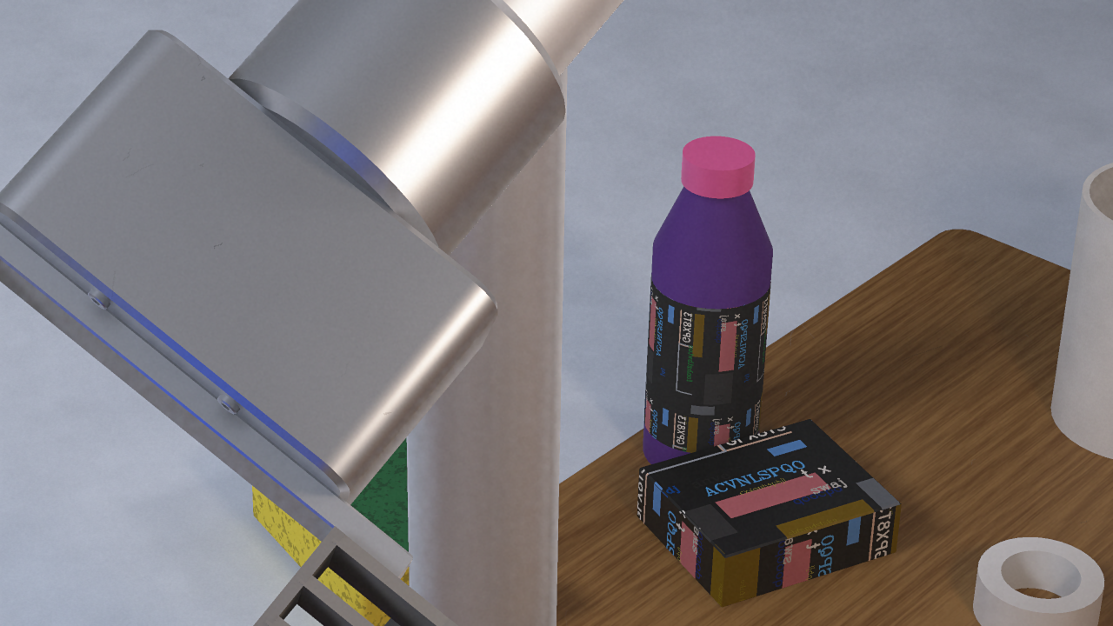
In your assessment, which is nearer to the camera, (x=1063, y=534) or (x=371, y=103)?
(x=371, y=103)

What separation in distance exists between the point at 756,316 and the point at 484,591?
1.084ft

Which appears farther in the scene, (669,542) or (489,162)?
(669,542)

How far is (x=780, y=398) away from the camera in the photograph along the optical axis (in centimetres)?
123.0

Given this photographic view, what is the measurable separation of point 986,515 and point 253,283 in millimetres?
660

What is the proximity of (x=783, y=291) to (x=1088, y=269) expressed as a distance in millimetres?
188

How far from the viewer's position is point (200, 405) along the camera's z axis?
554 millimetres

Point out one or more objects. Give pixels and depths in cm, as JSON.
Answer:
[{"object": "box", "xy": [767, 511], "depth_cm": 111.0}]

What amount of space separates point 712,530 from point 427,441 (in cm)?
30.6

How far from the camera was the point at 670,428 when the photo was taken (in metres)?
1.16

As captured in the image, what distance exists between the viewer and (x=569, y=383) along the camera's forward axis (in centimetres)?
123.7

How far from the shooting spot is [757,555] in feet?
3.58

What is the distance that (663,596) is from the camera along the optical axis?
1103 millimetres

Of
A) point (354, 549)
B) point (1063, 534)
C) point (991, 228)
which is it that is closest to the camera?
point (354, 549)

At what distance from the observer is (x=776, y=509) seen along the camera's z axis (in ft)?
3.65

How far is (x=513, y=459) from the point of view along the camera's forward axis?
2.663 feet

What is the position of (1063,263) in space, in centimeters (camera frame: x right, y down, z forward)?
(25.1, -2.5, 134.2)

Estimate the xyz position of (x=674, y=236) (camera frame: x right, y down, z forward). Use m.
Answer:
(0.049, -0.032, 1.124)
